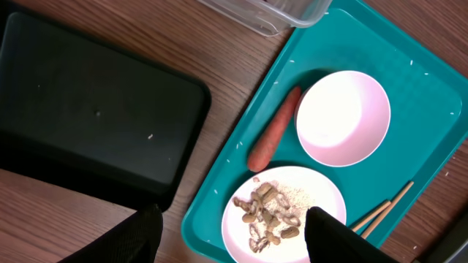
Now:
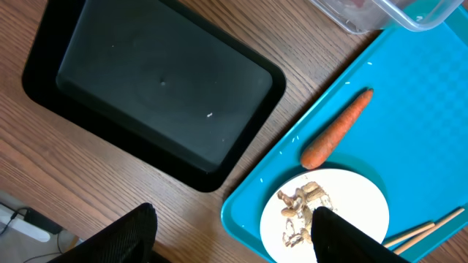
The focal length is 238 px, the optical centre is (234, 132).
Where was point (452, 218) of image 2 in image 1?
[404, 192]
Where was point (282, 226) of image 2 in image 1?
[247, 232]
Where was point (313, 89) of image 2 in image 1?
[245, 94]
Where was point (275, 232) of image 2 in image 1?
[241, 240]
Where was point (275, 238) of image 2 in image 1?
[242, 246]
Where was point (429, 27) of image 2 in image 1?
[313, 21]
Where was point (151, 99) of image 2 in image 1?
[88, 132]
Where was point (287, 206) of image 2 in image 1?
[245, 212]
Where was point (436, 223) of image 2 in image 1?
[392, 201]
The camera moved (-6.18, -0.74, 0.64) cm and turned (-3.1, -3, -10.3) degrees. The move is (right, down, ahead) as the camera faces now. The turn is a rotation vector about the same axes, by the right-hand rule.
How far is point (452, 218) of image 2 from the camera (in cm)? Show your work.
In image 1: (404, 192)
Lens distortion: small
Without the rotation = (404, 192) rotated by (3.1, 3, 10.3) degrees = (408, 212)
Disparity in x = 408 - 452 = -44 px
Pixels from centre = 408 - 234 = 174 px
Depth = (focal length * move right - pixels from centre * move ahead) / disparity = (238 * (-6.18) - 174 * 0.64) / (-44) = (-1470.84 - 111.36) / (-44) = -1582.2 / (-44) = 36.0 cm
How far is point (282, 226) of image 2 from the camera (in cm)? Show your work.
In image 1: (247, 232)
Lens distortion: small
Without the rotation = (247, 232) rotated by (3.1, 3, 10.3) degrees = (242, 219)
Disparity in x = 242 - 282 = -40 px
Pixels from centre = 242 - 234 = 8 px
Depth = (focal length * move right - pixels from centre * move ahead) / disparity = (238 * (-6.18) - 8 * 0.64) / (-40) = (-1470.84 - 5.12) / (-40) = -1475.96 / (-40) = 36.9 cm
